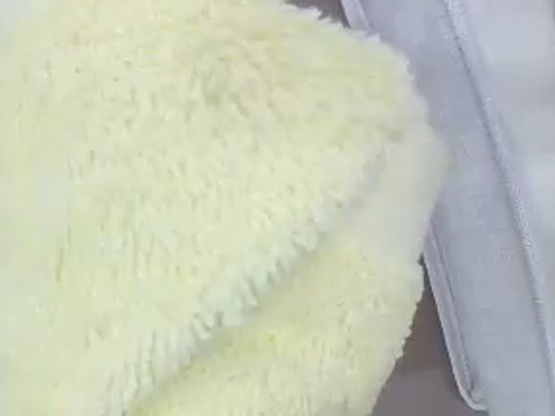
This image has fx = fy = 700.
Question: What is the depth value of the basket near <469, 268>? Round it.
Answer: Roughly 33 cm.

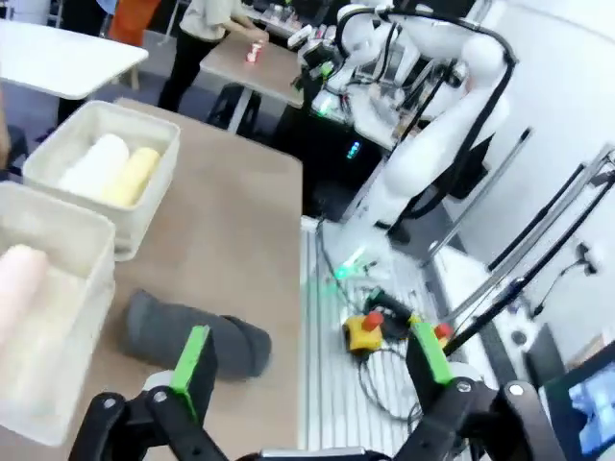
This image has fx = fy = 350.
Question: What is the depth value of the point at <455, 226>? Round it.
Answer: Roughly 114 cm.

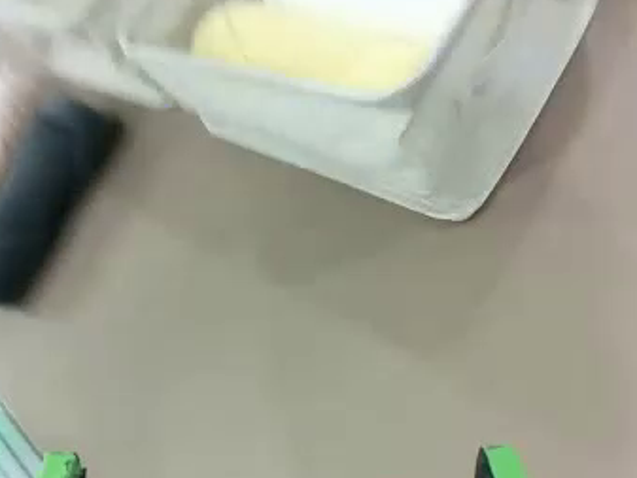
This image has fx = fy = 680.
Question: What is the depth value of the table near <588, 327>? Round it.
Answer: Roughly 37 cm.

